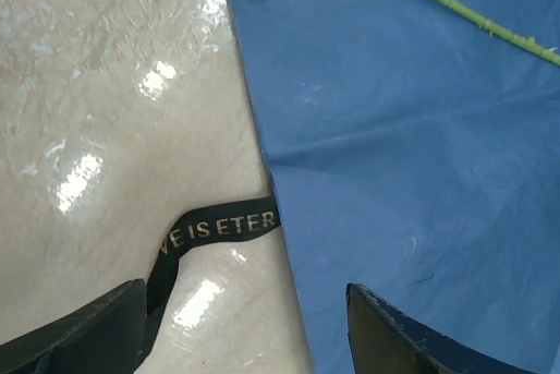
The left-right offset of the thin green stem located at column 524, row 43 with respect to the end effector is 16.7 centimetres right.
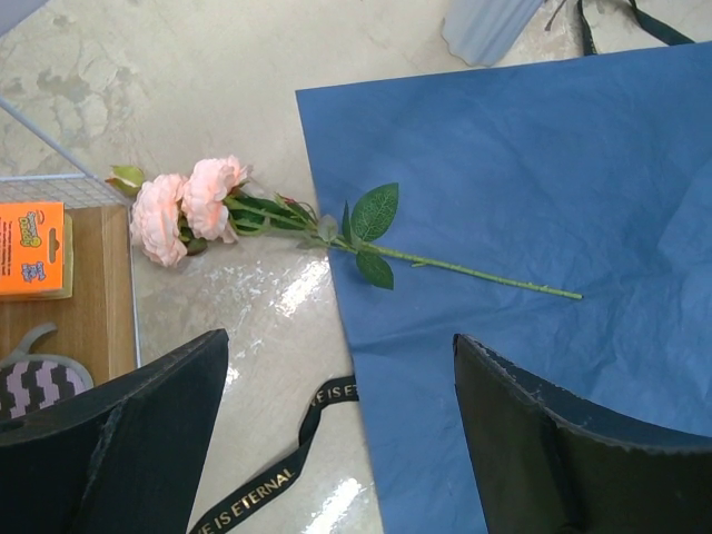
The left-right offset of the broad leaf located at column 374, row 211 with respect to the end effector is 1.8 centimetres right.
